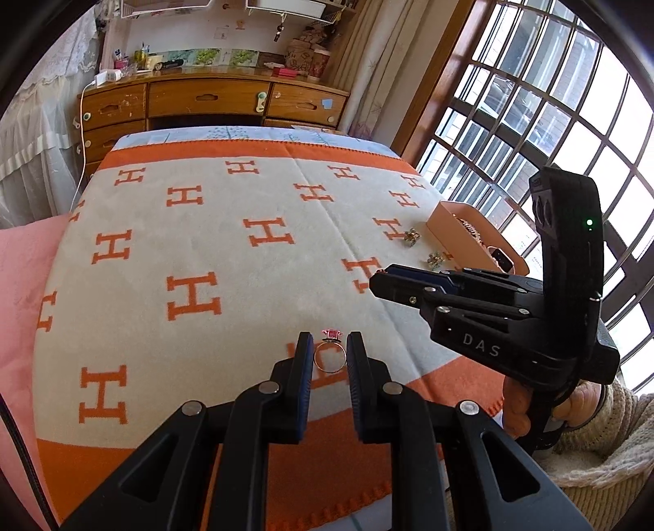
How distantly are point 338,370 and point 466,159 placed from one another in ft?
2.898

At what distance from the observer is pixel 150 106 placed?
618 mm

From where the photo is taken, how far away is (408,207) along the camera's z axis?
15.67 inches

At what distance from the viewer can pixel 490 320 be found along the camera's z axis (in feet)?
0.340

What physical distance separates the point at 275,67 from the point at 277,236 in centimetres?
108.4

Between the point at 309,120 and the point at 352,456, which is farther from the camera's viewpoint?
the point at 309,120

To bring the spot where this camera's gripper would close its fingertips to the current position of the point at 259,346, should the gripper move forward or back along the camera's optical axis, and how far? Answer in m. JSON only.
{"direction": "forward", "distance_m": 0.050}

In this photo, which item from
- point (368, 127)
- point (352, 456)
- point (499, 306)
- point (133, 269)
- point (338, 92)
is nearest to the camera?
point (499, 306)

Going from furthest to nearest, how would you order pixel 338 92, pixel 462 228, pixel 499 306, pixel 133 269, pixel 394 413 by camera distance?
pixel 338 92, pixel 462 228, pixel 133 269, pixel 499 306, pixel 394 413

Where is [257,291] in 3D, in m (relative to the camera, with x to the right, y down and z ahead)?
(-0.059, 0.012, 0.211)

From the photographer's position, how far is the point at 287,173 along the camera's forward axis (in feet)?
1.160

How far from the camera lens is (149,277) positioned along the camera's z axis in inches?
7.19

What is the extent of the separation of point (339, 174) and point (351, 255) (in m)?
0.195

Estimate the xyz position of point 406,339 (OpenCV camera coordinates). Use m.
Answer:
(0.077, 0.059, 0.224)

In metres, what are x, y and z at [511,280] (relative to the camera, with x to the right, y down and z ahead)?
(0.141, 0.003, 0.152)

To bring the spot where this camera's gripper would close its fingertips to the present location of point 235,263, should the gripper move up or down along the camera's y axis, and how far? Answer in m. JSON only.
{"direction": "up", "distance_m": 0.047}

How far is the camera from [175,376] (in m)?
0.144

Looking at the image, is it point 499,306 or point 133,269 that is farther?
point 133,269

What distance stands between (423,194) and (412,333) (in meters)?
0.342

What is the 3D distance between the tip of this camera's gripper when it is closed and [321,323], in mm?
79

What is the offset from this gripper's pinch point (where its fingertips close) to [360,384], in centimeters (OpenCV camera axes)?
(1.3, 0.3, -4.7)

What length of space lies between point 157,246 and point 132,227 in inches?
1.95

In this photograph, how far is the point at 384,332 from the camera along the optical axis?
8.74 inches

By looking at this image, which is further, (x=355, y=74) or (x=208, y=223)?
(x=355, y=74)

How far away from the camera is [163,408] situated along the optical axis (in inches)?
4.97

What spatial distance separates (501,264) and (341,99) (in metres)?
0.954

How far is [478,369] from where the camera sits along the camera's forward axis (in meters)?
0.223
